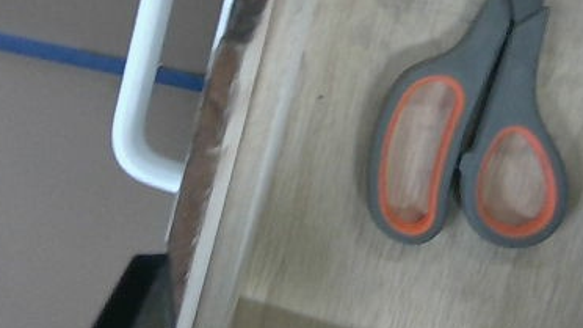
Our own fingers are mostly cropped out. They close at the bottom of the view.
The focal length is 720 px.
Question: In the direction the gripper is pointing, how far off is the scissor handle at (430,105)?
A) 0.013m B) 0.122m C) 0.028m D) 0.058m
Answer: B) 0.122m

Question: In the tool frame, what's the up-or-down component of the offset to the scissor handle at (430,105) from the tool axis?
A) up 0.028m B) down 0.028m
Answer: A) up 0.028m

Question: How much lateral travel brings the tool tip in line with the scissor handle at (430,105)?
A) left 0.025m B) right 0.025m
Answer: B) right 0.025m

